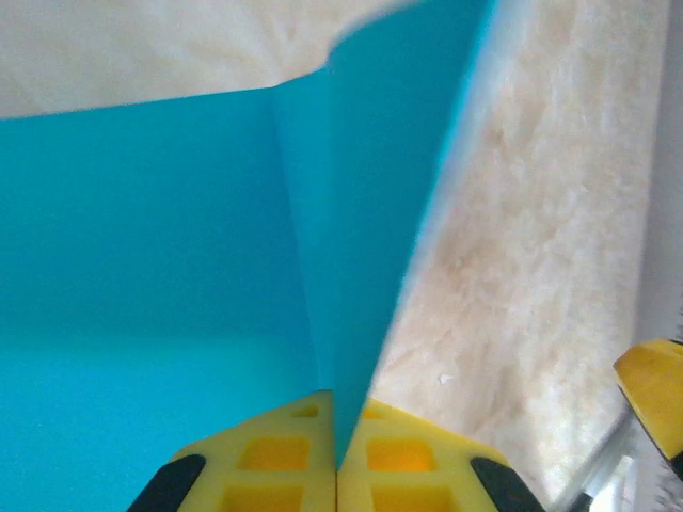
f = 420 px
the point at [416, 435] z-depth = 7.1 cm
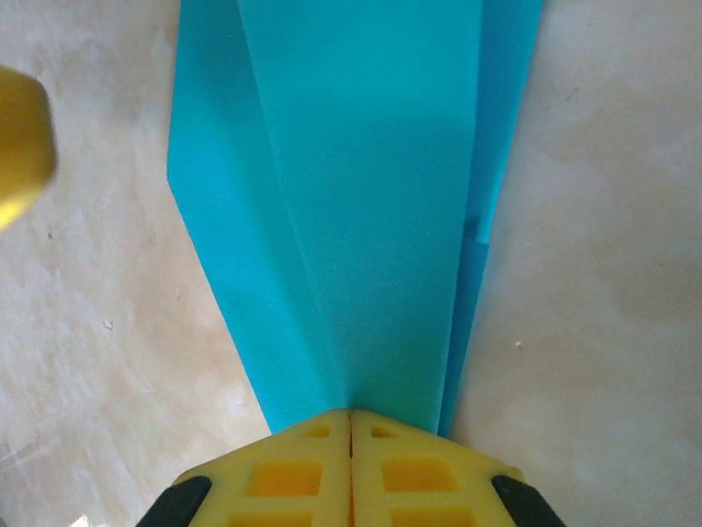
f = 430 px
the point at [472, 457] z-depth = 6.9 cm
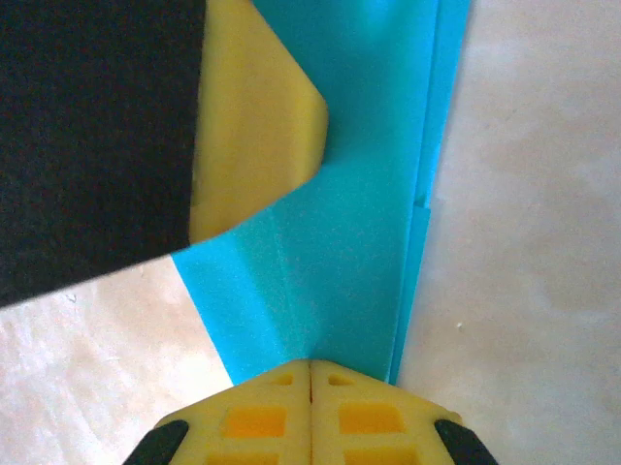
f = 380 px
the point at [440, 400] z-depth = 7.9 cm
